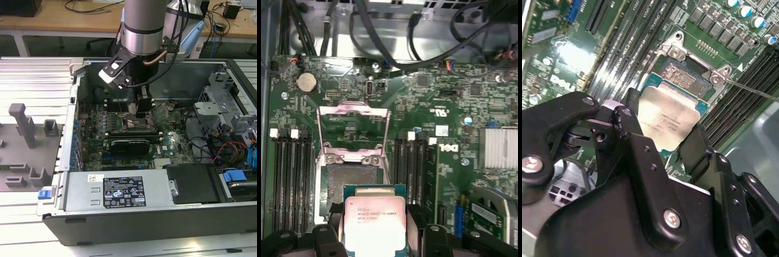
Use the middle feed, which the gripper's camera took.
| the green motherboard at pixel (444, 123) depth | 23.1 centimetres |
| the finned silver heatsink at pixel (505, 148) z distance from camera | 22.2 centimetres |
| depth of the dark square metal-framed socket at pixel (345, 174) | 22.3 centimetres |
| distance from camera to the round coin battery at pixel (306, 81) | 22.3 centimetres |
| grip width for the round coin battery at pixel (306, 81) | 2.1 centimetres |
